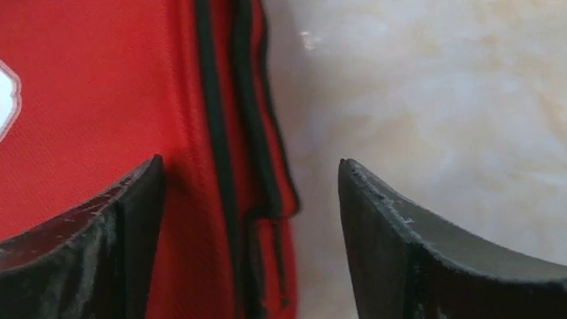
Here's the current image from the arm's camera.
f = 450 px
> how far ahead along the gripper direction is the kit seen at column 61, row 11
2.5 in
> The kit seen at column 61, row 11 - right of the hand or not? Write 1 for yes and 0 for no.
0
